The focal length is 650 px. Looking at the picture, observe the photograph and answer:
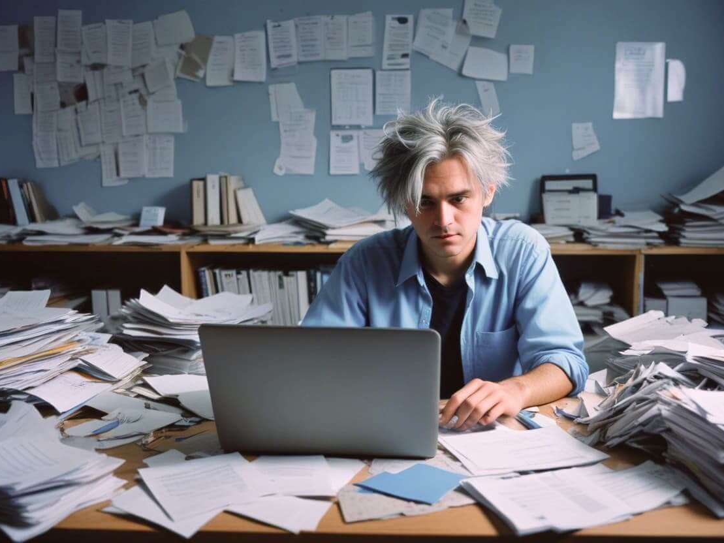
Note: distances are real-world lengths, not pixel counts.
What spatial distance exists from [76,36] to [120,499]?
113 inches

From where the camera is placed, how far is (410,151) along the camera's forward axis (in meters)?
1.51

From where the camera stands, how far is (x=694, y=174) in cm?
296

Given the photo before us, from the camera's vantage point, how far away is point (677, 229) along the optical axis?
8.84 feet

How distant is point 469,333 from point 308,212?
4.89ft

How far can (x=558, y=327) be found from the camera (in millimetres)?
1496

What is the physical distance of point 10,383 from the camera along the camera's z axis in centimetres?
128

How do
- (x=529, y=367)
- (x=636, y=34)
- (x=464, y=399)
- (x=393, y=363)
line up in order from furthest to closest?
(x=636, y=34), (x=529, y=367), (x=464, y=399), (x=393, y=363)

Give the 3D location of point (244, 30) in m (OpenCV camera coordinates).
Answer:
(-0.55, -1.13, 3.05)

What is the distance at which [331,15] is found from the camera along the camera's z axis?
9.82ft

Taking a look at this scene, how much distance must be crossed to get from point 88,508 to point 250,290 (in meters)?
2.02

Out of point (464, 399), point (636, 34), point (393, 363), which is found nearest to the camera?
point (393, 363)

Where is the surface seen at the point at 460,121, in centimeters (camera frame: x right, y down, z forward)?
(23, -36, 154)

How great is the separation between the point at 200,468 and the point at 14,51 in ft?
9.76

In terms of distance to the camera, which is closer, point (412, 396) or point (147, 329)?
point (412, 396)

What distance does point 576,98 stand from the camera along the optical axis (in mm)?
2961

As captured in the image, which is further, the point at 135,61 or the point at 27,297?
the point at 135,61

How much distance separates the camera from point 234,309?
193cm

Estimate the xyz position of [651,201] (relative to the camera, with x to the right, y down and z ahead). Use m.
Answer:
(1.32, -0.32, 2.98)

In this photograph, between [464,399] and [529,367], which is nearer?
[464,399]

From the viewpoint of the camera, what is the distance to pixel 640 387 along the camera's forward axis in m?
1.17

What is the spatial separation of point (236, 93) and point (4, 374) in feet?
6.88

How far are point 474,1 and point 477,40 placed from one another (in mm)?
167
